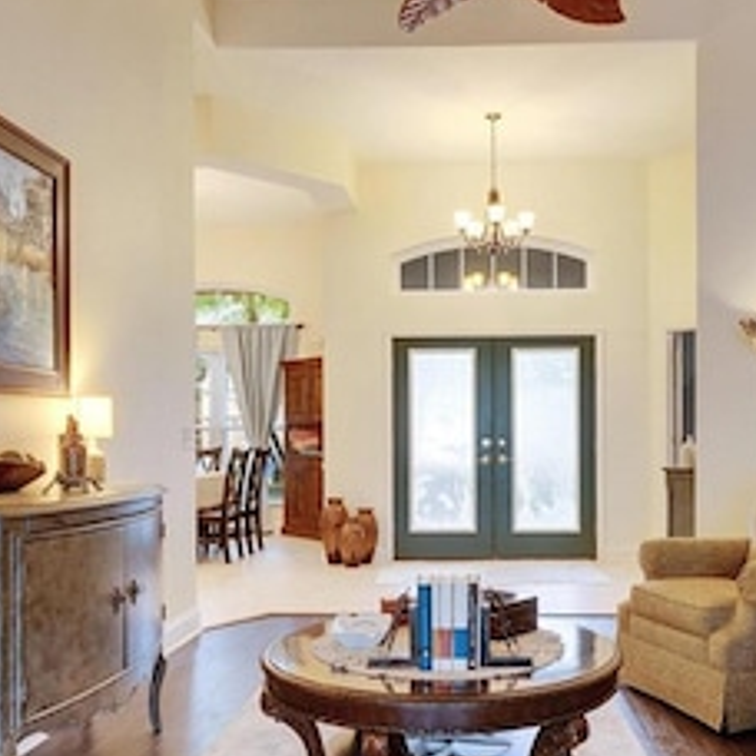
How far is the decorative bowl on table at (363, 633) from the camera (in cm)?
291.6
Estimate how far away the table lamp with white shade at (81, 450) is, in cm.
341.0
